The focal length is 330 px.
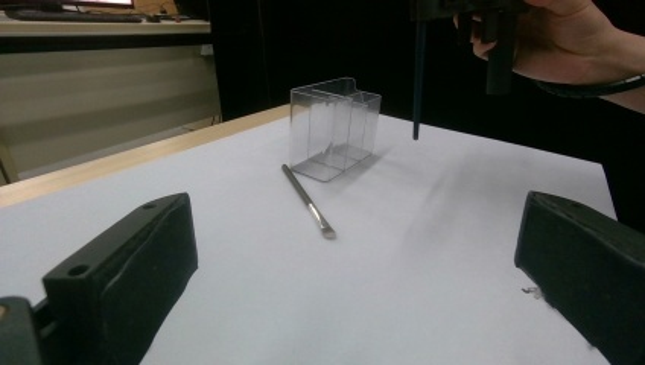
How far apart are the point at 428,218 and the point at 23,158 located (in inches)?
58.58

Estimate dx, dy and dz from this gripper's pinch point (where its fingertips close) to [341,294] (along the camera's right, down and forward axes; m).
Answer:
(0.004, 0.075, 0.132)

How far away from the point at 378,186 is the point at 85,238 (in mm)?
298

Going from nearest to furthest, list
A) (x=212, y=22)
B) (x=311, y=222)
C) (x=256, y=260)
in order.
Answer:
(x=256, y=260) < (x=311, y=222) < (x=212, y=22)

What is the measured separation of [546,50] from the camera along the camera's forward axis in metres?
0.324

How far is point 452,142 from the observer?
54.9cm

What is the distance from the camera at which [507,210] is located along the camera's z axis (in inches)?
14.53

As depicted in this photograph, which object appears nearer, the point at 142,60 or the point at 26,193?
the point at 26,193

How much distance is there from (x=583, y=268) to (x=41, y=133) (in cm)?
161.3

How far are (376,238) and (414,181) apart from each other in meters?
0.136

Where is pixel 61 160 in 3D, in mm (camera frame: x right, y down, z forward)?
(-1044, -90, 1306)

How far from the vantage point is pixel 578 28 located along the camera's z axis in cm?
29.3

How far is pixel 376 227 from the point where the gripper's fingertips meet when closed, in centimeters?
21.7

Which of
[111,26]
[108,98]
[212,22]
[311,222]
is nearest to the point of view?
[311,222]

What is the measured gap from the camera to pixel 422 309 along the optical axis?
238 millimetres

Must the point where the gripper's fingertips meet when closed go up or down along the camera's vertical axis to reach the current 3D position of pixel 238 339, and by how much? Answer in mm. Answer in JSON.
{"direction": "down", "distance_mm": 91}

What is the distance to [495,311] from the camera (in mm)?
241

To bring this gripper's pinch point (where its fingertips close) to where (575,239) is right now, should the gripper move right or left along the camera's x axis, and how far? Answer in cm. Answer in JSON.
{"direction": "right", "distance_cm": 4.1}

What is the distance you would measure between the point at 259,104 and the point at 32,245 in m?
1.333

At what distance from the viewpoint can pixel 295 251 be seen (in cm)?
28.4

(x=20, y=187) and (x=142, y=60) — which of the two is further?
(x=142, y=60)

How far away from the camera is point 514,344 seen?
8.55 inches

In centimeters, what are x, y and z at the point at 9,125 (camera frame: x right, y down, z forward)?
(-108.9, -20.1, 114.0)

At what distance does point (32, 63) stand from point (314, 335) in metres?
1.455

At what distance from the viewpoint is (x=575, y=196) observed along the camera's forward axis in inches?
15.99

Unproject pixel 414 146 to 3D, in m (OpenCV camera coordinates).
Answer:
(0.144, -0.057, 0.520)

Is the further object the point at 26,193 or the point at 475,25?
the point at 26,193
